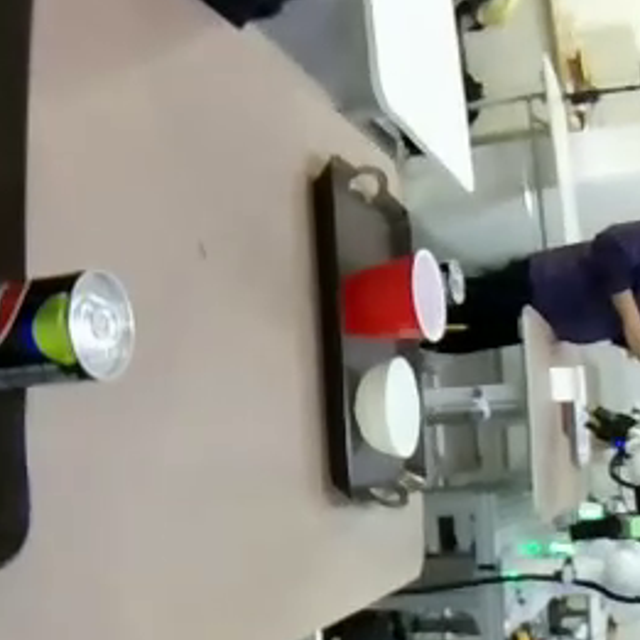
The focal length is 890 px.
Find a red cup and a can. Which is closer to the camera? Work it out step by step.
Red cup: at (396, 300), depth ≈ 106.0 cm
Can: at (45, 327), depth ≈ 39.6 cm
Depths: 39.6 < 106.0
Answer: can
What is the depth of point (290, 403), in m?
0.971
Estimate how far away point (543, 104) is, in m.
4.461
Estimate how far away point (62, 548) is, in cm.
59.5
